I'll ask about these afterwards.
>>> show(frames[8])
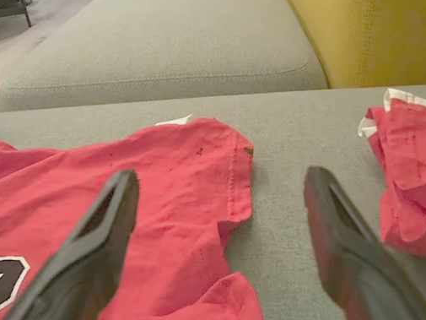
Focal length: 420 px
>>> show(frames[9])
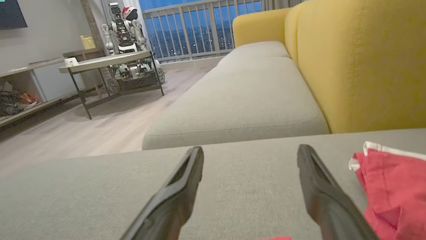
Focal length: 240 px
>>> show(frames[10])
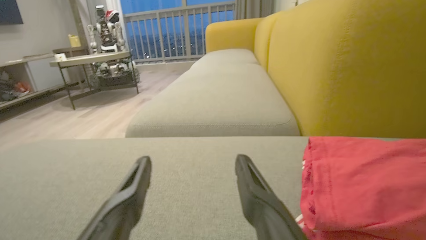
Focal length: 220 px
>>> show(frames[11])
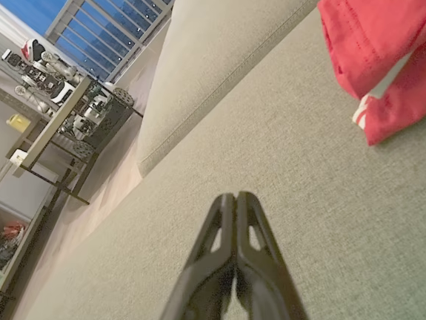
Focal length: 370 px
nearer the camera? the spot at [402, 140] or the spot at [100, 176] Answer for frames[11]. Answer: spot at [402, 140]
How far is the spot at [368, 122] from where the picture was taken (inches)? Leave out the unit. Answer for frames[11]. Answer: 8.1
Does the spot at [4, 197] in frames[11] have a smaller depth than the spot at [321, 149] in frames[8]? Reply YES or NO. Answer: NO
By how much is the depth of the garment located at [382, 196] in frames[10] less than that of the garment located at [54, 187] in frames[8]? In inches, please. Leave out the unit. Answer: 4.1
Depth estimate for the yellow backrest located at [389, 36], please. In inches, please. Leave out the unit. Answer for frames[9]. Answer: 16.4
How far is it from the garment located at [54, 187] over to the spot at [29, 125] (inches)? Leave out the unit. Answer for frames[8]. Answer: 6.6
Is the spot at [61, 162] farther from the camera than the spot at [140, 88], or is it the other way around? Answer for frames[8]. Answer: spot at [140, 88]
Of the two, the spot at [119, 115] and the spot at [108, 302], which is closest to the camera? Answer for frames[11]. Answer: spot at [108, 302]
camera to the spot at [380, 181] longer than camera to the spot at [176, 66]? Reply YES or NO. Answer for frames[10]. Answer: NO
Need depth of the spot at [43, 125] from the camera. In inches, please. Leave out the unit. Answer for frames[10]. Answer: 64.0
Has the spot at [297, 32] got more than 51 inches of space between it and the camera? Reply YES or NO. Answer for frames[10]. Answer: NO
